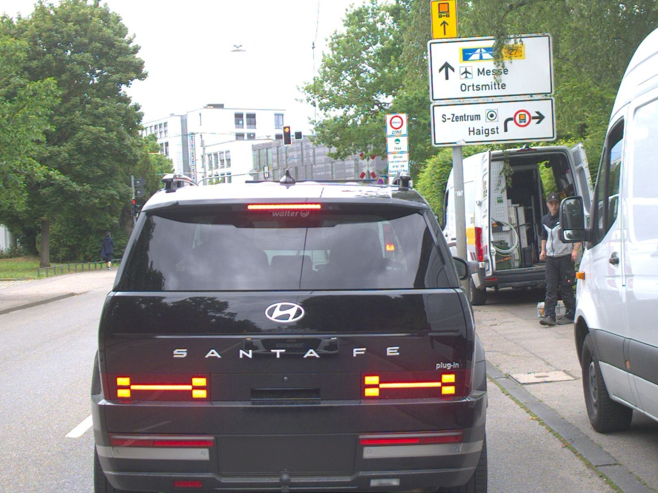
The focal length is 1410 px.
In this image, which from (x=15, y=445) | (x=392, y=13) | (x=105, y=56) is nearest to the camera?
(x=15, y=445)

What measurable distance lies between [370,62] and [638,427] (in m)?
53.3

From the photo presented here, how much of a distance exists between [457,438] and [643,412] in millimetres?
2868

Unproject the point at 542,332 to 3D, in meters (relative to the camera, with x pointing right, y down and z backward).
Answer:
(2.82, 1.12, -18.57)

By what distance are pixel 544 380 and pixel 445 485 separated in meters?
7.42

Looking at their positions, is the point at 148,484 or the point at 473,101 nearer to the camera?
the point at 148,484

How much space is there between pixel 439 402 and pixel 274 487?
79 centimetres

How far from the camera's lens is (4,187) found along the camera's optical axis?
35717mm

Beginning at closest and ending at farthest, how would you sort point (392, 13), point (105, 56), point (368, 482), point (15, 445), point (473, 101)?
point (368, 482), point (15, 445), point (473, 101), point (105, 56), point (392, 13)

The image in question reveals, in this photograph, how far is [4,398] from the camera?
41.8 ft

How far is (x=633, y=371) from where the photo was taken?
8369 mm

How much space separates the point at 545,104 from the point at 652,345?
49.4 ft

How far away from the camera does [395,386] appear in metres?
6.01

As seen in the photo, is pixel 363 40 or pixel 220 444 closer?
pixel 220 444

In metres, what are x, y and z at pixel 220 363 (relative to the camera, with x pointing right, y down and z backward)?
(-0.46, 0.49, -5.98)

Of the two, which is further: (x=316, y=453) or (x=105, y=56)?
(x=105, y=56)

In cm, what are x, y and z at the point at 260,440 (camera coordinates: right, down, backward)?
(-29, 82, -603)

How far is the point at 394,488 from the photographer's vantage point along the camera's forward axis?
604cm

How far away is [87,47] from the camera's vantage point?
59221 millimetres

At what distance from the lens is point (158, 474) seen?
6.07 m

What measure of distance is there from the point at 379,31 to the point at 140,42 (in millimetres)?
10813

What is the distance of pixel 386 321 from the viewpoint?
19.9ft

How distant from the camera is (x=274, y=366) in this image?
601 cm
